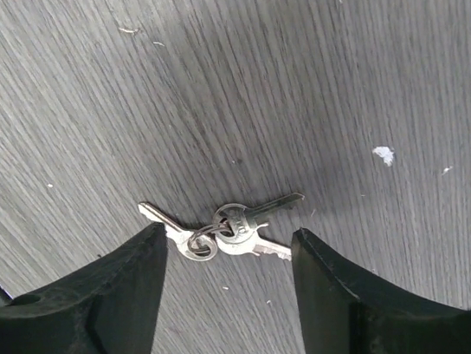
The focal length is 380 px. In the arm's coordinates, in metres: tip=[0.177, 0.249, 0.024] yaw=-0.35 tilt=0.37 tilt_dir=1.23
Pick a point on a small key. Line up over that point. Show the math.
Small key: at (178, 234)
Where the gripper would land: (228, 214)
Error right in the image ≈ -0.022 m
Error up in the image ≈ -0.011 m
Image right, in the arm's axes = (cos(yaw), sin(yaw)) = (cos(-0.35), sin(-0.35)) = (0.939, -0.343)
Image up, in the arm's axes = (-sin(yaw), cos(yaw)) = (0.343, 0.939)
Move = error right × image right + error up × image up = -0.022 × (0.939, -0.343) + (-0.011) × (0.343, 0.939) = (-0.024, -0.003) m
New position = tip + move = (0.177, 0.249) + (-0.024, -0.003) = (0.153, 0.246) m
Length of the move = √((-0.024)² + (-0.003)²) = 0.024 m
Lined up to begin with (within 0.02 m)? 0.024 ≥ 0.02, so no
